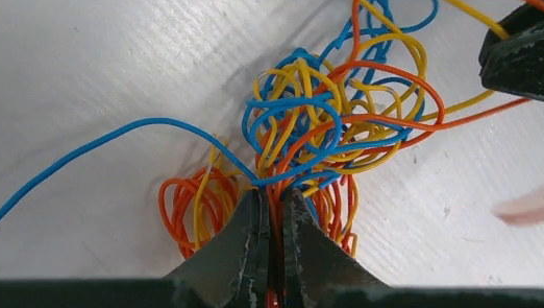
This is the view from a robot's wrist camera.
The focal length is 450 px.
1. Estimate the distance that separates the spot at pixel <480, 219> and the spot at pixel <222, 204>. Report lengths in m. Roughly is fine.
~0.13 meters
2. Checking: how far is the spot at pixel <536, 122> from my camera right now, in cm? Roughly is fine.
~21 centimeters
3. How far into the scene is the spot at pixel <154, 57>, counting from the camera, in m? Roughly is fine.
~0.15 meters
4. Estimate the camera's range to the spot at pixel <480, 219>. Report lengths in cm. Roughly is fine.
~22 centimeters
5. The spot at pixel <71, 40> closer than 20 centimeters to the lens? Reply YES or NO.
YES
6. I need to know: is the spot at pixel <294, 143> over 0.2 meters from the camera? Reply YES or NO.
NO
